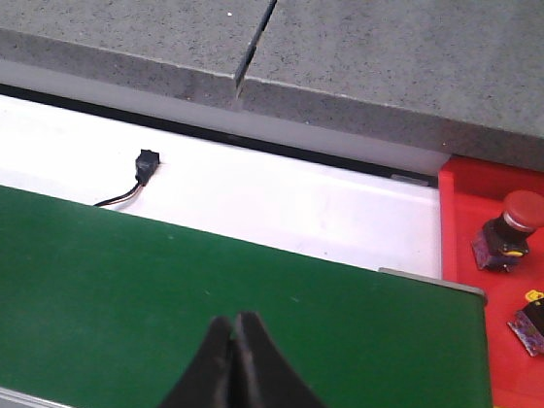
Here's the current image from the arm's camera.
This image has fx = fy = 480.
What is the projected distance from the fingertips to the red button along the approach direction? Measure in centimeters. Close to 27.6 cm.
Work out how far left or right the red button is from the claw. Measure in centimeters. 23.3 cm right, approximately.
